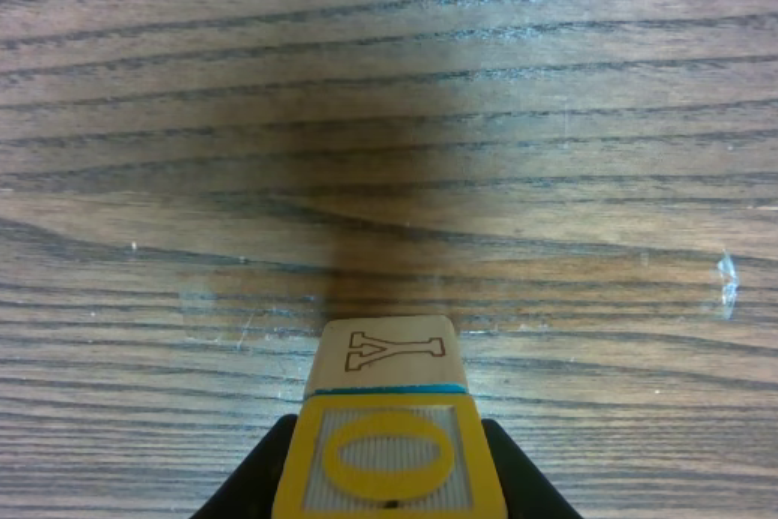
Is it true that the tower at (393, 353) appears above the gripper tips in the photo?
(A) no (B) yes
(B)

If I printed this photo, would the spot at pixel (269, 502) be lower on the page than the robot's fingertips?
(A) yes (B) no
(A)

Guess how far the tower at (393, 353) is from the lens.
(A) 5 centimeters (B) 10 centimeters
(B)

